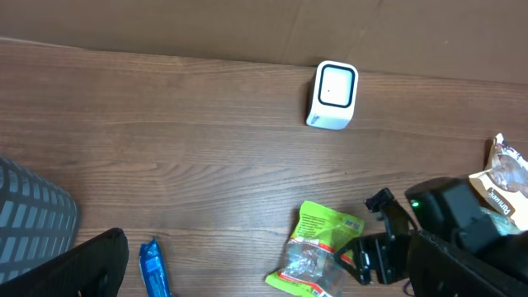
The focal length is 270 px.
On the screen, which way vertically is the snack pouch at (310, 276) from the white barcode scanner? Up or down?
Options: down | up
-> down
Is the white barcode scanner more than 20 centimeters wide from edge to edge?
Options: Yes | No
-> No
